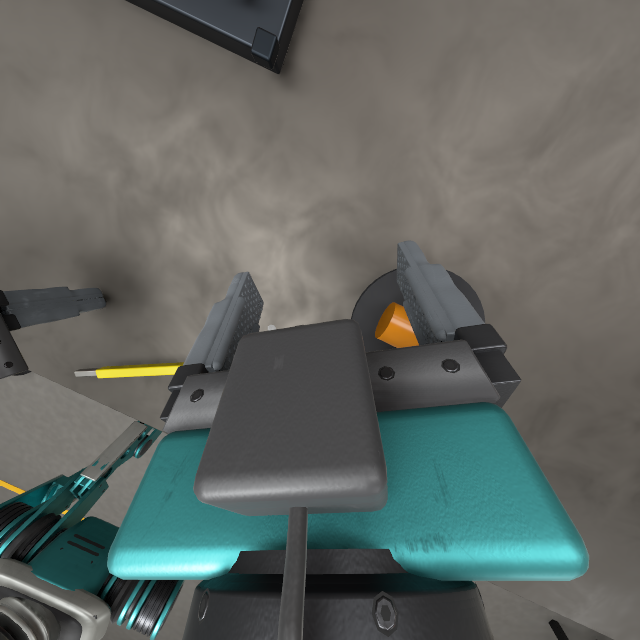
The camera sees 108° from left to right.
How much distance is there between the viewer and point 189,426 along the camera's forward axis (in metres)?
0.069

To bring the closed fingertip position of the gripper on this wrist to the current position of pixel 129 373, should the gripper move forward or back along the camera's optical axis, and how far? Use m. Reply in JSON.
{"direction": "forward", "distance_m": 0.105}

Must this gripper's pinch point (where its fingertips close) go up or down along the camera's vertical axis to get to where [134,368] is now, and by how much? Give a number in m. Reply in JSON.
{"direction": "down", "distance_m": 0.084}

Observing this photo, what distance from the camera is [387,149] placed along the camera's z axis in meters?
0.196

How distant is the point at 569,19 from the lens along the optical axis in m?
0.166

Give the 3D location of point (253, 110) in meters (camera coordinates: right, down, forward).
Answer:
(-0.057, -0.179, 0.198)

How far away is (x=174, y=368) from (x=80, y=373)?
0.122m

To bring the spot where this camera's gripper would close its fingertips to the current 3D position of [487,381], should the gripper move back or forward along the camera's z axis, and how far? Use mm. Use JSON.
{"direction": "back", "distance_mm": 95}

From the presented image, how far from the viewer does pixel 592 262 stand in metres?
0.200

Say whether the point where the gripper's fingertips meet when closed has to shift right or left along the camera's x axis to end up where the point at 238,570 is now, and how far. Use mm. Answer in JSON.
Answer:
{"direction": "left", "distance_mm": 18}

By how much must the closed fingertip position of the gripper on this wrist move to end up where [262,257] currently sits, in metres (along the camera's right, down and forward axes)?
(-0.059, -0.031, 0.071)

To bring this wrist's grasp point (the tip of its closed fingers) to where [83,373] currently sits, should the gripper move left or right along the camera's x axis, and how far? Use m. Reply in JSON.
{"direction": "left", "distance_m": 0.278}

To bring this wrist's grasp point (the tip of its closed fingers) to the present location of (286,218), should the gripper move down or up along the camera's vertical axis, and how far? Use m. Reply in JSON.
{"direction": "up", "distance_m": 0.065}

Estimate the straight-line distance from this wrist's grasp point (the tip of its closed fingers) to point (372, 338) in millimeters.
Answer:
93

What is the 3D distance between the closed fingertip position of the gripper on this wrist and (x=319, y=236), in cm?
7.8

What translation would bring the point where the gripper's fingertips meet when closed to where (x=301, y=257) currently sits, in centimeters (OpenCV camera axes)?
(-2.0, -3.0, 6.8)

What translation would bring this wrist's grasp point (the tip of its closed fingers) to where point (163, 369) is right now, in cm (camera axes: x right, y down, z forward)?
(-17.4, 8.4, 9.9)

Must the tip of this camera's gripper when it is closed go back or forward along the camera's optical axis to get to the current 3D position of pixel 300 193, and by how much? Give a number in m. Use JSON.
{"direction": "forward", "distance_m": 0.055}
